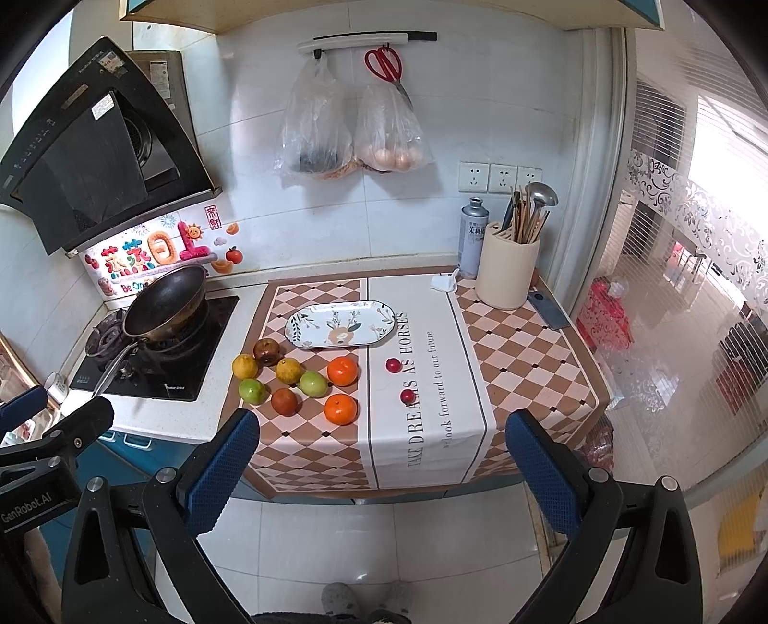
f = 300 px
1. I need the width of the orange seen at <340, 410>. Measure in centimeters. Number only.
6.4
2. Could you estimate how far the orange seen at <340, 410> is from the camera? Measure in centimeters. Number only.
55.0
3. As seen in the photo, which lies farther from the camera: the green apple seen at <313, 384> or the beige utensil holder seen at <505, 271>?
beige utensil holder
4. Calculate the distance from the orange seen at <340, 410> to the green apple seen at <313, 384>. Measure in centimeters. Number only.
8.6
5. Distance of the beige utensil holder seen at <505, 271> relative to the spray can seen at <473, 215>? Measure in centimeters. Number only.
18.5
